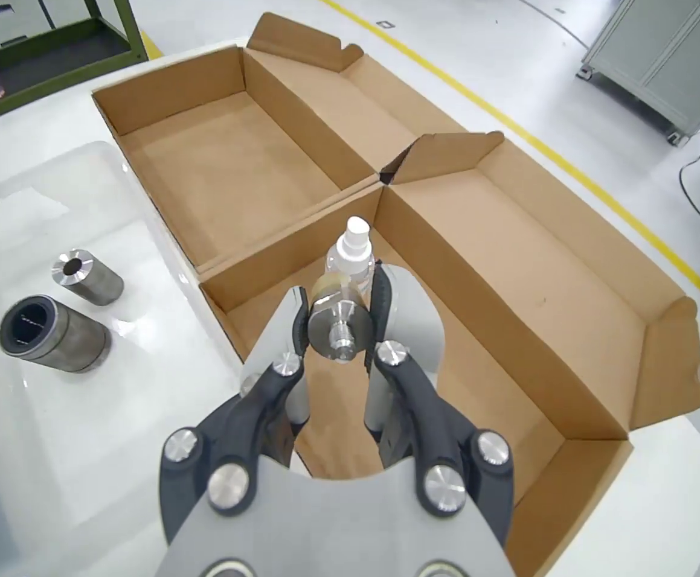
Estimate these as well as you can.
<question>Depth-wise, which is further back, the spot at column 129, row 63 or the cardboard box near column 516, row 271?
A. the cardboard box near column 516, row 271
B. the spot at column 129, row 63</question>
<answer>B. the spot at column 129, row 63</answer>
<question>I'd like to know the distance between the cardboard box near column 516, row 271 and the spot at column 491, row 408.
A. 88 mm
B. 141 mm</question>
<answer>B. 141 mm</answer>
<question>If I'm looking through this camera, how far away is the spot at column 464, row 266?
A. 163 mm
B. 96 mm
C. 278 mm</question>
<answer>C. 278 mm</answer>
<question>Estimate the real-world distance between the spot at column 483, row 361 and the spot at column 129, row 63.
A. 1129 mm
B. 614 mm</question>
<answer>A. 1129 mm</answer>
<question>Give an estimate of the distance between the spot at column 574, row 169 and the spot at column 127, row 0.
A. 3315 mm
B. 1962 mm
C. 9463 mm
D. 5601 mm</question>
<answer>B. 1962 mm</answer>
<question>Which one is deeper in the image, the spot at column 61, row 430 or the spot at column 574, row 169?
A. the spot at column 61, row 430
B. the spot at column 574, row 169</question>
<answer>B. the spot at column 574, row 169</answer>
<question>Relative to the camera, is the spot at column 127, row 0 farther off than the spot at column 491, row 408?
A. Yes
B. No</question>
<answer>A. Yes</answer>
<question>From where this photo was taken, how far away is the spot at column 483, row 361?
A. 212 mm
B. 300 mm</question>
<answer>B. 300 mm</answer>
